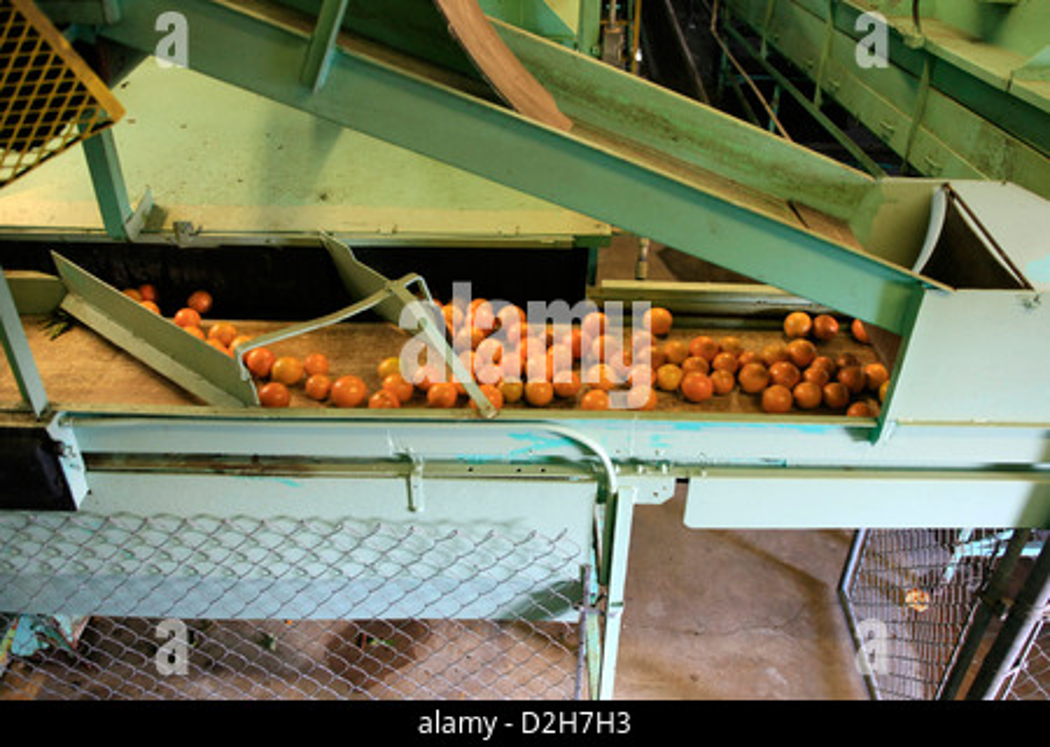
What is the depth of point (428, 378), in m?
3.04
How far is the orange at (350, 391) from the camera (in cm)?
299.1
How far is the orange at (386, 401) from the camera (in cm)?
292.2
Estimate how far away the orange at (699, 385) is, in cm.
298.4
